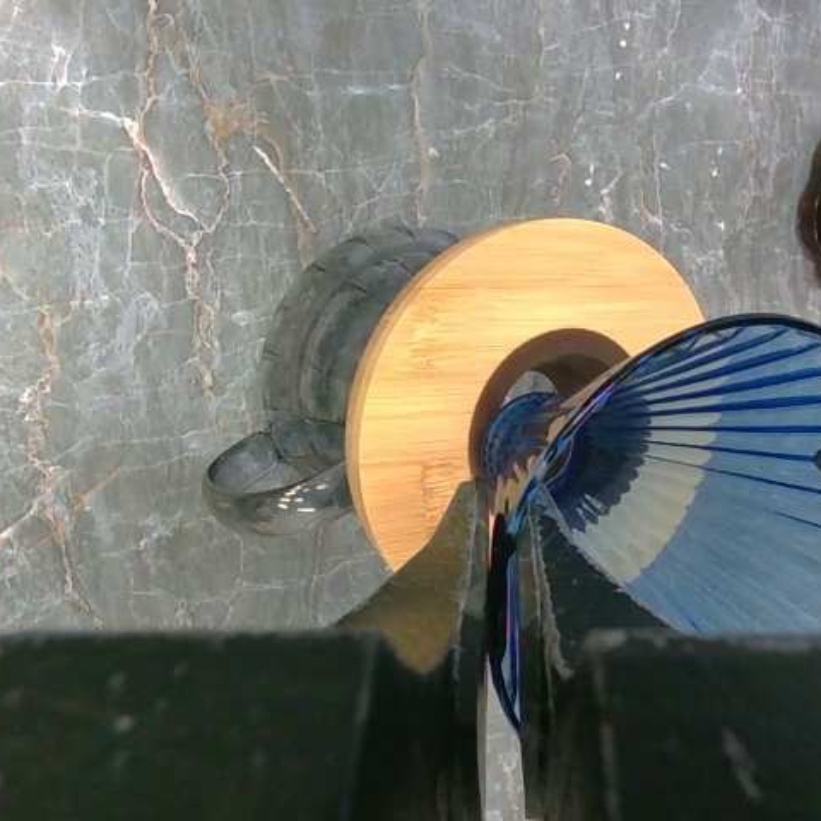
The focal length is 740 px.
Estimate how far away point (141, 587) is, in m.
0.265
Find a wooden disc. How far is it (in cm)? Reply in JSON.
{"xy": [555, 295], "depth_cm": 20.0}
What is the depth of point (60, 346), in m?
0.237
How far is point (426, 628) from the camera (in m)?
0.078
